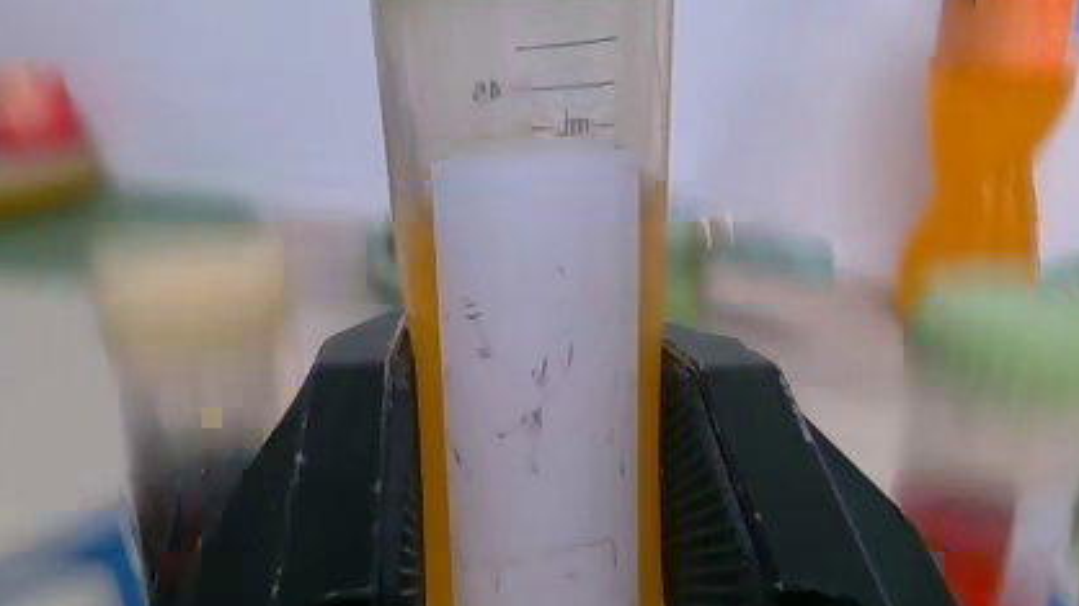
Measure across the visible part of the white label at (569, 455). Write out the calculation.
Actual size ~ 1.6 cm
Endpoints: (447, 455), (636, 455)
Apparent size = 636 - 447 = 189 px
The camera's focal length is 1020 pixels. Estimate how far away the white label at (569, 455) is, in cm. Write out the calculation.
Depth = focal length * actual size / apparent size = 1020 * 1.6 / 189 = 8.6 cm
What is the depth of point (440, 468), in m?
0.090
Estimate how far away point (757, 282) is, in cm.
55.0
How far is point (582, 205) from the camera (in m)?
0.083
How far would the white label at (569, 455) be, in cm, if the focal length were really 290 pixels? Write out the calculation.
Depth = focal length * actual size / apparent size = 290 * 1.6 / 189 = 2.5 cm
